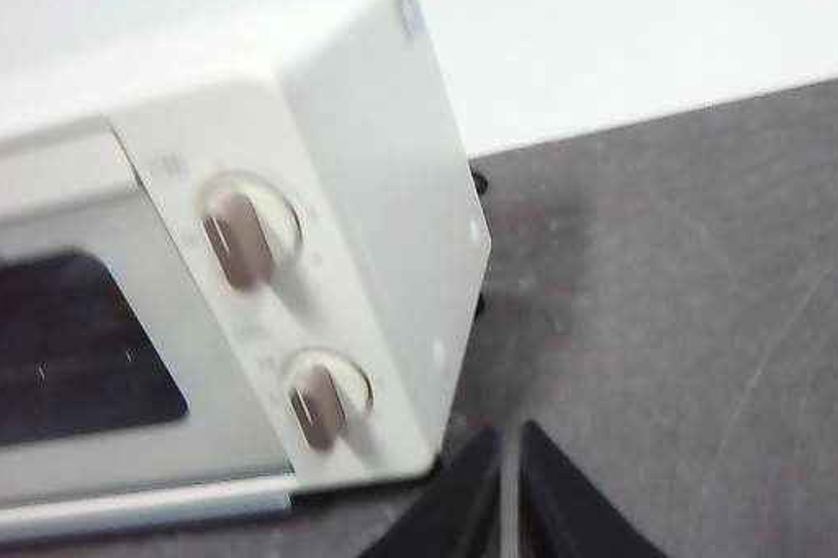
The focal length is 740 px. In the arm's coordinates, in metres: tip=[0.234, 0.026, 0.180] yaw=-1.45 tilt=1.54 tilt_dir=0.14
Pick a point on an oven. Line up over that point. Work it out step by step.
Oven: at (246, 303)
Going straight down, the gripper lands: below the picture
Offset right in the picture ≈ -0.110 m
Offset up in the picture ≈ 0.151 m
Picture right, in the arm's axes = (cos(yaw), sin(yaw)) = (cos(-1.45), sin(-1.45)) = (0.121, -0.993)
Picture up, in the arm's axes = (-sin(yaw), cos(yaw)) = (0.993, 0.121)
Move = offset right × picture right + offset up × picture up = -0.110 × (0.121, -0.993) + 0.151 × (0.993, 0.121) = (0.137, 0.128) m
Goal = tip + move = (0.234, 0.026) + (0.137, 0.128) = (0.371, 0.154) m
Length of the move = √(0.137² + 0.128²) = 0.187 m
Lined up to begin with (within 0.02 m)? 0.187 ≥ 0.02, so no
